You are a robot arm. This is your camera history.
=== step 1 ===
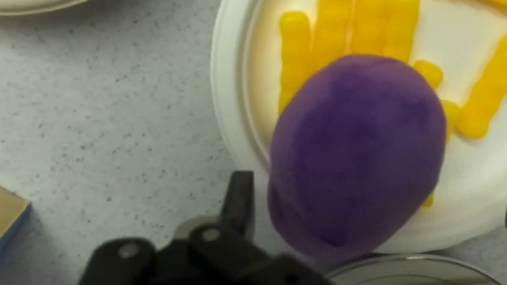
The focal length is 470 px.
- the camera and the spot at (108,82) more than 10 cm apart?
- Yes
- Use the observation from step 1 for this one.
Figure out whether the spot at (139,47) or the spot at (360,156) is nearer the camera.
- The spot at (360,156)
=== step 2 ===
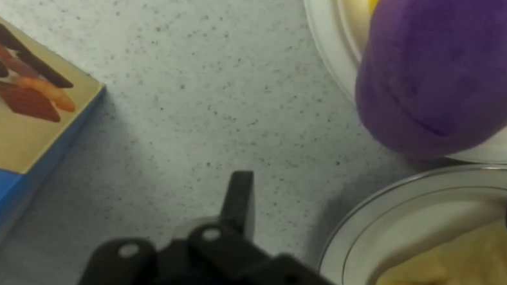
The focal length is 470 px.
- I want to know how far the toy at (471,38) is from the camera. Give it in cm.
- Around 12.2 cm
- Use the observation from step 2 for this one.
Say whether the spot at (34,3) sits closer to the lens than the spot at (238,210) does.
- No
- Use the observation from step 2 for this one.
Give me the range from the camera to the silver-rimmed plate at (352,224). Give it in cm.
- Around 24.2 cm
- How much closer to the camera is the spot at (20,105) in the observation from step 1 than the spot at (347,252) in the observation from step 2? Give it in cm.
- 3.3 cm
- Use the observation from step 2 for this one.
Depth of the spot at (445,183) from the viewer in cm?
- Around 22.4 cm
